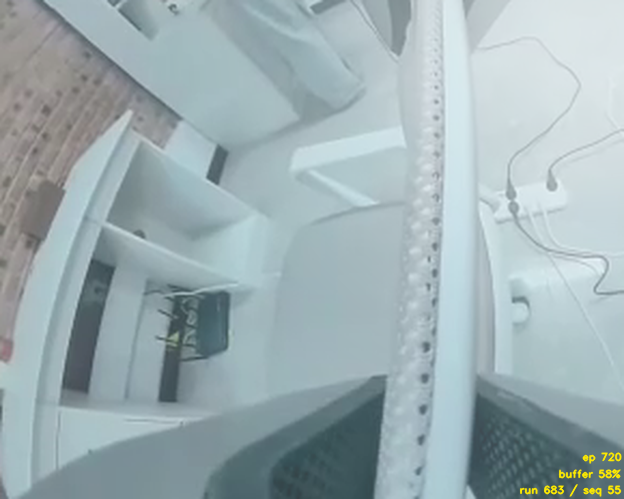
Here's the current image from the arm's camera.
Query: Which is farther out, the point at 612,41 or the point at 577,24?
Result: The point at 577,24
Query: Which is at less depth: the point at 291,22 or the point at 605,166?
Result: The point at 605,166
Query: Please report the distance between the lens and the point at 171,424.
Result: 97.3cm
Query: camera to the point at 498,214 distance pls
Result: 81.3cm
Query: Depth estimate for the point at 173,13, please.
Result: 145.6cm
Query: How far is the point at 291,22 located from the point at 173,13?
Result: 73.3cm
